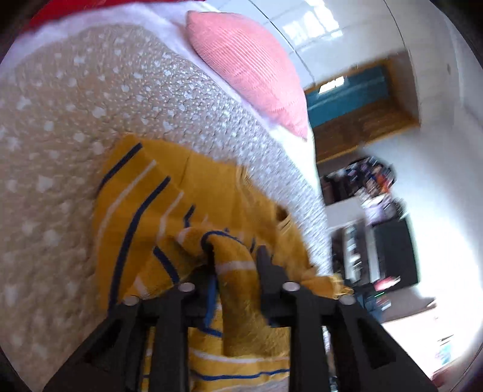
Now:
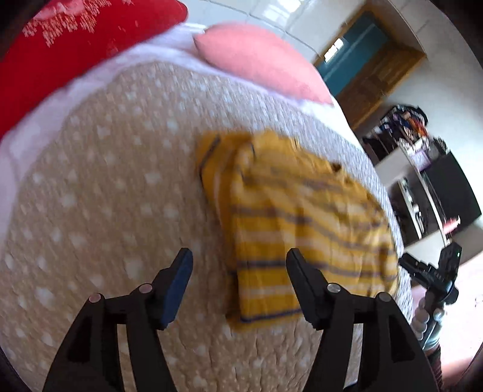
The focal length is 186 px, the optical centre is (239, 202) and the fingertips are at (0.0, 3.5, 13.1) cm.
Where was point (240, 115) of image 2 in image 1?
[190, 119]
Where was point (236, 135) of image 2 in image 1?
[171, 142]
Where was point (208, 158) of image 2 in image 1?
[119, 168]
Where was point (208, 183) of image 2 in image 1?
[103, 206]
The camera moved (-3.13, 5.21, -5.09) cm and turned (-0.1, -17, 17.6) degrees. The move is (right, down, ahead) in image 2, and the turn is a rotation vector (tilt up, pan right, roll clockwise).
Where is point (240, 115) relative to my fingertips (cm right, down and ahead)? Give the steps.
Match in image 1: (190, 119)
Lens distortion: too large to triangulate
Depth ≈ 30.7 cm
Right of the camera ≈ 0.1 cm
Down from the camera ≈ -15.5 cm
Offset = (right, down, depth) - fingertips = (0.1, -15.5, 30.7) - (0.0, 3.5, 13.1) = (0.1, -19.0, 17.6) cm
Between the fingers? no
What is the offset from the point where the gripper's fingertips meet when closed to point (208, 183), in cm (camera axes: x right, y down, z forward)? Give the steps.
Match in image 1: (103, 206)
Lens distortion: too large to triangulate
Depth ≈ 19.4 cm
Right of the camera = (x - centre x) * depth / focal length = (208 - 239) * 19.4 / 186 = -3.2 cm
Down from the camera = (y - centre y) * depth / focal length = (183 - 202) * 19.4 / 186 = -2.0 cm
Offset = (right, down, depth) - fingertips = (-3.2, -2.0, 19.4) - (0.0, 3.5, 13.1) = (-3.2, -5.5, 6.3) cm
Between the fingers? no
